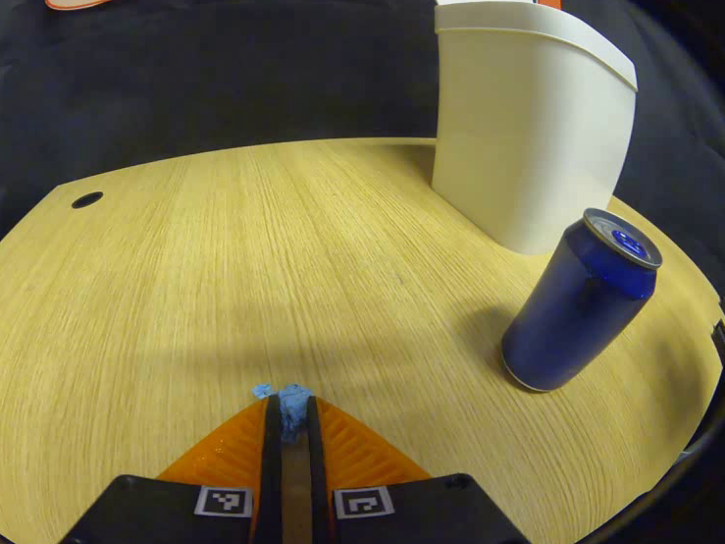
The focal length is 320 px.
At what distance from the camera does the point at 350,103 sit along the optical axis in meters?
0.404

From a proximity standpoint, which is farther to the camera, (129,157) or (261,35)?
(129,157)

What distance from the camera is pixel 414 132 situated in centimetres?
47.9

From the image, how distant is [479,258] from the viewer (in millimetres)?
253

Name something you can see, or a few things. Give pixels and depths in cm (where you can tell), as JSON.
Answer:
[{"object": "can", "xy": [580, 302]}, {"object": "bin", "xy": [531, 144], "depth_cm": 20.1}]

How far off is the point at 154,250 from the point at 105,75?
1.030ft

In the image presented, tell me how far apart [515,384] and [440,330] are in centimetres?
6.4

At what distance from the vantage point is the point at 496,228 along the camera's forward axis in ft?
0.887

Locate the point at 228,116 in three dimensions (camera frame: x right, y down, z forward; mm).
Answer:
(-177, -251, 361)

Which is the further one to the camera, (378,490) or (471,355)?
(471,355)

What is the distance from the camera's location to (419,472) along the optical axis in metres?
0.080

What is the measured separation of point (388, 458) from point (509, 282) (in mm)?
190

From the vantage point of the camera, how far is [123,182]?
32.5 cm

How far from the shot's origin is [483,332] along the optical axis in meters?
0.194

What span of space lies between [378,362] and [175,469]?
4.85 inches

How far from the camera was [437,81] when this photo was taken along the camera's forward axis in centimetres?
40.0

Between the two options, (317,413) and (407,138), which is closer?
(317,413)

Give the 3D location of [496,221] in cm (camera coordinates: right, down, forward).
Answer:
(12.5, -5.1, 26.7)
